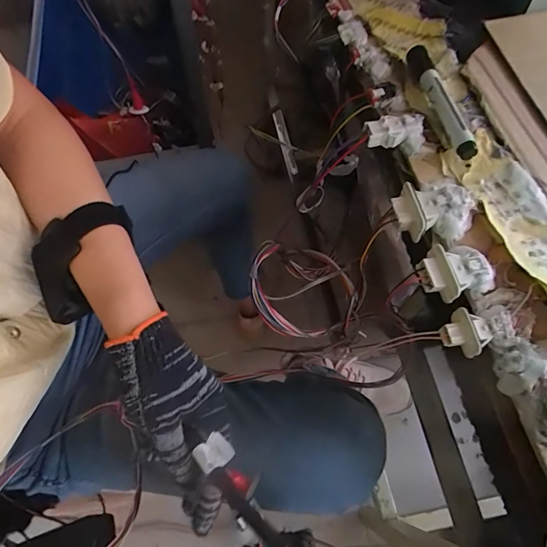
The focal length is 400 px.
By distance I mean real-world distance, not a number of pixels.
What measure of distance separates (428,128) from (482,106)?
0.06 m

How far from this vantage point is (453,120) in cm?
34.9

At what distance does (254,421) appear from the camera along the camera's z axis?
14.40 inches

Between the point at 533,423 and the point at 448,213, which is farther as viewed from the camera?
the point at 448,213

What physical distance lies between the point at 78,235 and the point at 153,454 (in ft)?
0.58

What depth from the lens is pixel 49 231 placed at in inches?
12.09

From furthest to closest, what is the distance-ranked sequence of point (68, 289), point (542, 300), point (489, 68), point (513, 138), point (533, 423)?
point (489, 68) > point (513, 138) > point (68, 289) > point (542, 300) > point (533, 423)

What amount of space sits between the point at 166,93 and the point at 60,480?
131.6 cm

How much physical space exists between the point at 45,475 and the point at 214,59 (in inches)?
39.58

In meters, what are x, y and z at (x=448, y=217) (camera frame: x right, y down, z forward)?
(0.133, -0.043, 0.302)

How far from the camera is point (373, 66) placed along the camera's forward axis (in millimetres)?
405

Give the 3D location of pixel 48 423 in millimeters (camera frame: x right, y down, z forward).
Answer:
(-237, 157, 418)

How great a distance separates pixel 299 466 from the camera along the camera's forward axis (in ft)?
1.09

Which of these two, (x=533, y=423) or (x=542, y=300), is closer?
(x=533, y=423)

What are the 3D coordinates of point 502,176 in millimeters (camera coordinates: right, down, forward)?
(190, -81, 331)

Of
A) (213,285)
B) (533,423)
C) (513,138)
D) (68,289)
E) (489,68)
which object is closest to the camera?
(533,423)

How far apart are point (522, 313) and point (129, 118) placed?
1115mm

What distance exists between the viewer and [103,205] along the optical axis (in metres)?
0.31

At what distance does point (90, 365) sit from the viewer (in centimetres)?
46.3

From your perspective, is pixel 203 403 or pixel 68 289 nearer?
pixel 203 403

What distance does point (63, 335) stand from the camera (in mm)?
352

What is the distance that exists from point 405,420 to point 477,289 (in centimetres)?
83.4

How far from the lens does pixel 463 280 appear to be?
28.1cm
